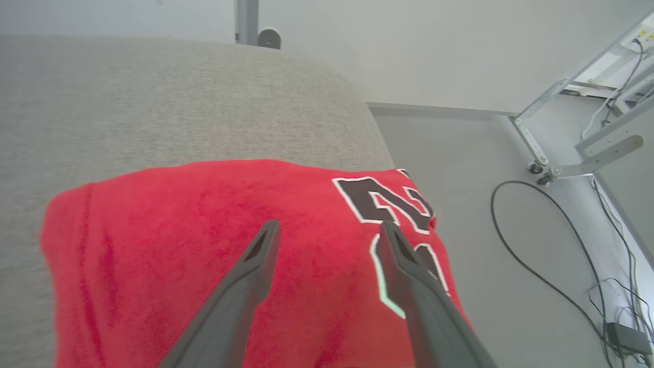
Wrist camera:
Prompt: So how far away from us is the point at x=131, y=46 in this picture?
Response: That's 238 millimeters.

Prompt: Depth of the point at x=115, y=79 from the viewer?
Response: About 205 millimeters.

Prompt: Estimate, in the real 3D scene, the distance from the point at x=210, y=108 to the point at x=61, y=47.
Response: Somewhere around 153 millimeters.

Prompt: the point at x=61, y=47 further than 91 millimeters from cam
Response: Yes

